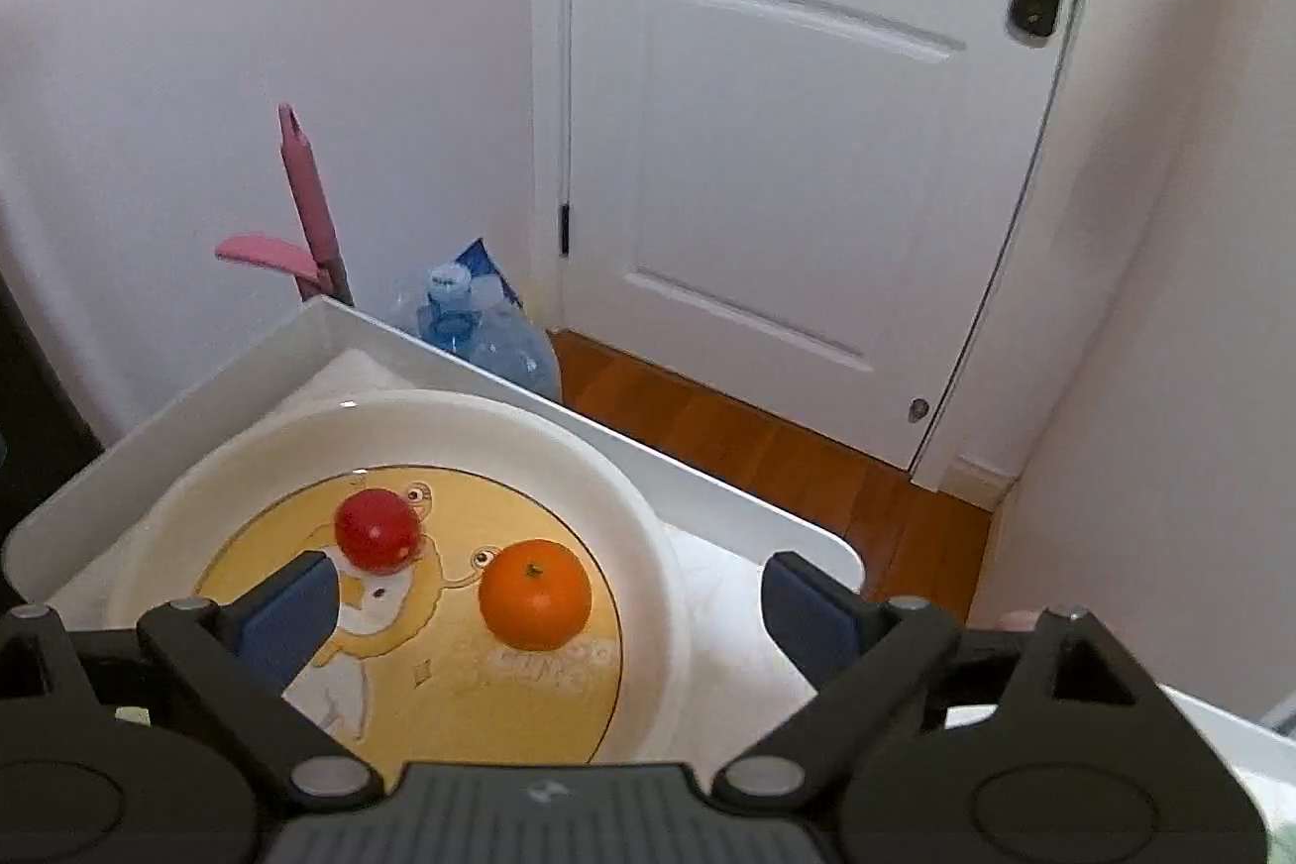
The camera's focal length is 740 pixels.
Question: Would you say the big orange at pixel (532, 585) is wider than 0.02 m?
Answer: yes

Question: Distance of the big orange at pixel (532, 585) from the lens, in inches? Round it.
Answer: roughly 9 in

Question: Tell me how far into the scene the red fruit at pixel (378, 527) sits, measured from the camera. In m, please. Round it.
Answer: roughly 0.26 m

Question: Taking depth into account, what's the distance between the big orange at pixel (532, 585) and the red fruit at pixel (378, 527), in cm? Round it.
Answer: roughly 6 cm

